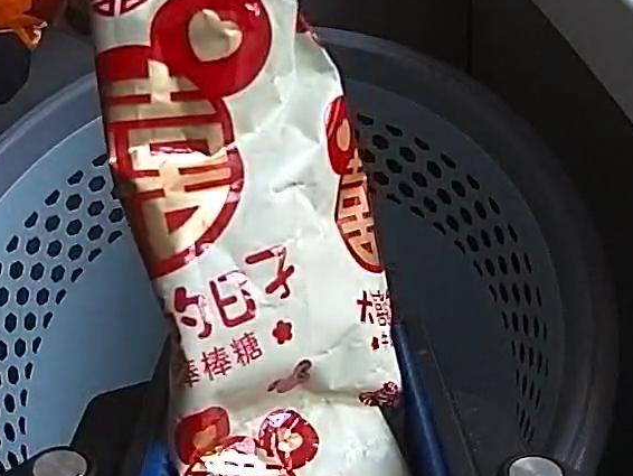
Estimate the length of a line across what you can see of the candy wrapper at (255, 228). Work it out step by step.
Actual span ≈ 3.1 cm
Opposite edges: (142, 254), (369, 202)
Apparent span = √((369 − 142)² + (254 − 202)²) = 233 px
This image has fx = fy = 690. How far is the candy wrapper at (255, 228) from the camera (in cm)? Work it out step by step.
Distance from the camera = focal length × actual span / apparent span = 690 × 3.1 / 233 = 9.2 cm
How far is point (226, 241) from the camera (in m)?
0.086
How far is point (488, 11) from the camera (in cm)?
32.3
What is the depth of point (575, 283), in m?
0.210
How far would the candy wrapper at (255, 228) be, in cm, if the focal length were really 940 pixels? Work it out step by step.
Distance from the camera = focal length × actual span / apparent span = 940 × 3.1 / 233 = 12.5 cm
